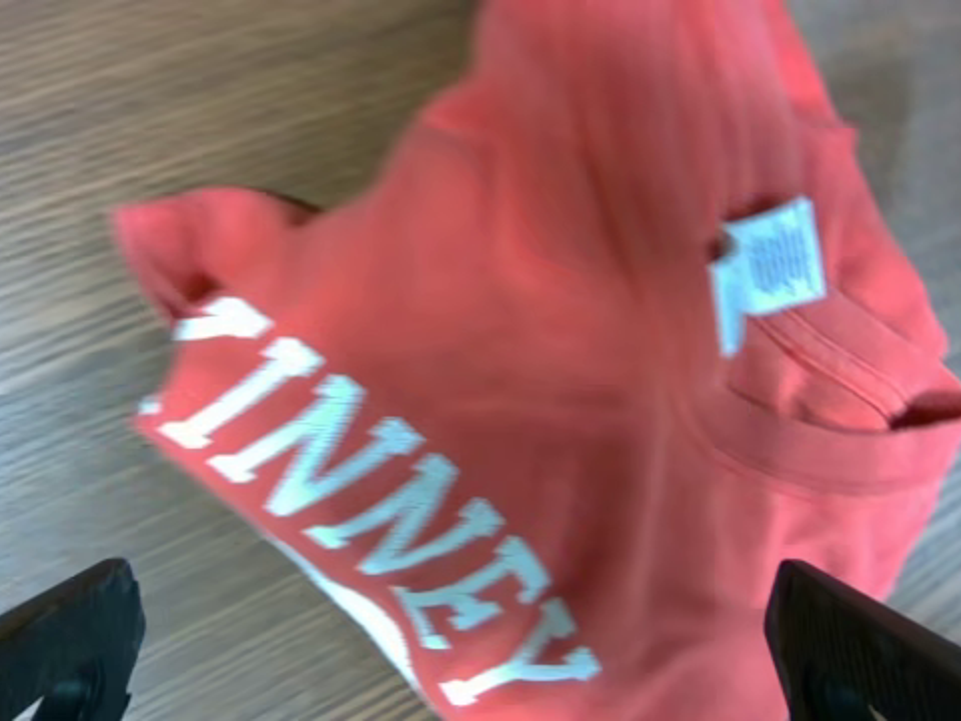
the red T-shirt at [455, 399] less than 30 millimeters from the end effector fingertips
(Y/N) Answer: N
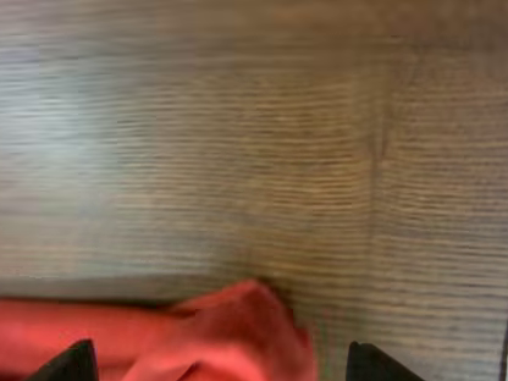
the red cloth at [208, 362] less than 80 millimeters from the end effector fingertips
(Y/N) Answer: Y
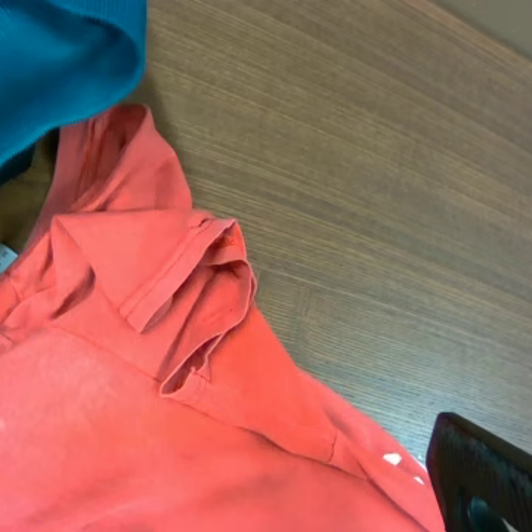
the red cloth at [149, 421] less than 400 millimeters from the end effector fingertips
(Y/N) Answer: Y
